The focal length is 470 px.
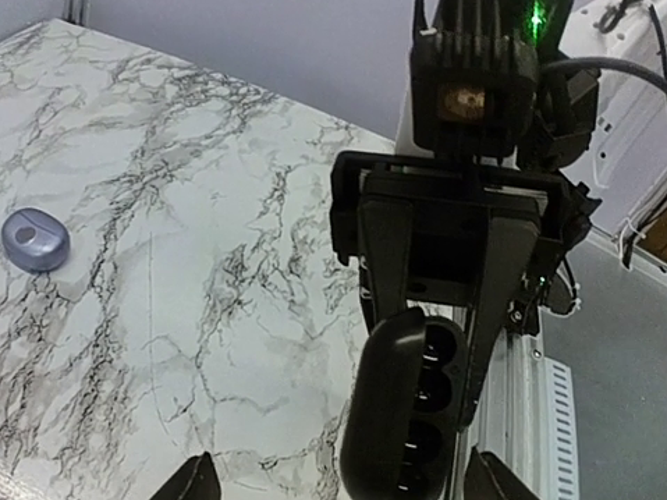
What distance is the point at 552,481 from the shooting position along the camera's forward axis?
355 mm

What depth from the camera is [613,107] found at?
37.0cm

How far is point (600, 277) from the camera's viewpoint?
0.61m

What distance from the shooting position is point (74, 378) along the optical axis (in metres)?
0.29

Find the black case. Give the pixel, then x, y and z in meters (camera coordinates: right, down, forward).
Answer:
(405,414), at (0.021, 0.047, 0.129)

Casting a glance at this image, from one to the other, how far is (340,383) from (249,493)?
116 mm

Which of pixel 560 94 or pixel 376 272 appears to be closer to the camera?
pixel 376 272

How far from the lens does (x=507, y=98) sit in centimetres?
12.2

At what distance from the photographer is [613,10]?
0.858 feet

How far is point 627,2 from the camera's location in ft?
0.85

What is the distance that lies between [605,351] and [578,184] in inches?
8.81

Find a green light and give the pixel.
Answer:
[534, 20]

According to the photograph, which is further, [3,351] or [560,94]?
[3,351]

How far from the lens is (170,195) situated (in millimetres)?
438

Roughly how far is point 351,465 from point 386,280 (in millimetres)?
65

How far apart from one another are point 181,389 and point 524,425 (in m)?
0.30

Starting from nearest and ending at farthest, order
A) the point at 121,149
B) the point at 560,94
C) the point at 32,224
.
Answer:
the point at 560,94, the point at 32,224, the point at 121,149

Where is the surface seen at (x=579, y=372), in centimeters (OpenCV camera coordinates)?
(27.2, 13.7, 46.0)

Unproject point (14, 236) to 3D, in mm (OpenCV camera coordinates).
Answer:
(-254, -9, 316)
